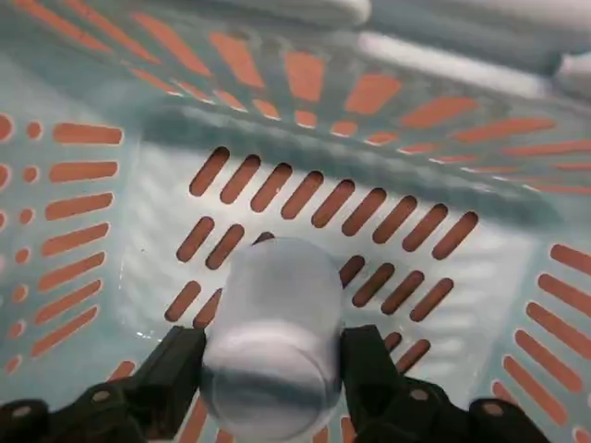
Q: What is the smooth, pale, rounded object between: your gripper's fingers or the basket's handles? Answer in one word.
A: Fingers
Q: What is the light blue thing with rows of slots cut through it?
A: It is a plastic basket.
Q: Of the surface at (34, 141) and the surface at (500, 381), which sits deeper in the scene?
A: the surface at (500, 381)
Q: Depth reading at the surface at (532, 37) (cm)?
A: 5.2 cm
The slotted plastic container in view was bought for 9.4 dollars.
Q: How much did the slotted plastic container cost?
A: It cost 9.4 dollars.
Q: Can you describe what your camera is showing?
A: My black gripper is holding a smooth, pale, rounded object over a light blue plastic basket with slots, and an orange-brown surface shows through the openings.
